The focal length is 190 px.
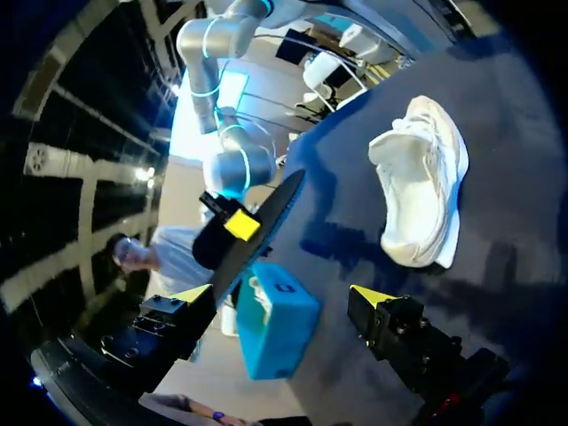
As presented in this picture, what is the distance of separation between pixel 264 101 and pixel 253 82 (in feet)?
1.270

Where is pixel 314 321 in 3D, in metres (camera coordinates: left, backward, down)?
(-0.087, -0.445, 0.281)

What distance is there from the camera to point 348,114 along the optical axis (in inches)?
20.69

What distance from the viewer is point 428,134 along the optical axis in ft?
0.551

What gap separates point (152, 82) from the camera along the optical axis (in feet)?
9.590

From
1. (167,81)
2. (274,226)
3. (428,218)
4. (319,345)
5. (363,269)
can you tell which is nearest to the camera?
(274,226)

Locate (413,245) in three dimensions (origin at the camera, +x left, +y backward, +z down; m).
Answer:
(-0.143, -0.168, 0.031)

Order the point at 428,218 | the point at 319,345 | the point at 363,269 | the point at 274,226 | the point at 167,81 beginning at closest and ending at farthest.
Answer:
the point at 274,226
the point at 428,218
the point at 363,269
the point at 319,345
the point at 167,81

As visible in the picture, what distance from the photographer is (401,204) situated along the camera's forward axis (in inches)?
9.02

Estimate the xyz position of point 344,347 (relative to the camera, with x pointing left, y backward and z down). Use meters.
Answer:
(-0.137, -0.323, 0.286)

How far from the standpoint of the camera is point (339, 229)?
0.473 metres

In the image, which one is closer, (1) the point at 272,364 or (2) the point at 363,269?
(2) the point at 363,269

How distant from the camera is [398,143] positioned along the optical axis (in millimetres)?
189

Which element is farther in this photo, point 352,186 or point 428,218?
point 352,186

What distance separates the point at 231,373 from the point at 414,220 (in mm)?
2178

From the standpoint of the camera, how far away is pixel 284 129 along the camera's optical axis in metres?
2.151

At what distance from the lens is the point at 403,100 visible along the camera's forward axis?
303 millimetres

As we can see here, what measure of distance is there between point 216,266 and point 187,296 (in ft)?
0.628

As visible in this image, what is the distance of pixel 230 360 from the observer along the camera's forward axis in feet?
5.325

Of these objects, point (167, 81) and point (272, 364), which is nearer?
point (272, 364)

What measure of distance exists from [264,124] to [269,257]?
5.769ft

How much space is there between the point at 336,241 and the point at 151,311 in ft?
1.502

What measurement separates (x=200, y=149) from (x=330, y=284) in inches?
77.93
